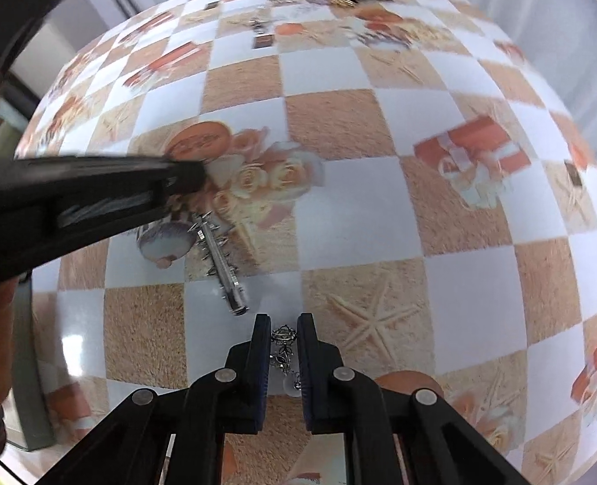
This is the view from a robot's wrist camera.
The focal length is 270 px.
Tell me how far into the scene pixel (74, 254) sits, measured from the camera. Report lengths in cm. 16.0 centimetres
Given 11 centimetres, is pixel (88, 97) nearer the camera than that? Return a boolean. false
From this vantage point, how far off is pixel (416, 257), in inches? 5.3 inches
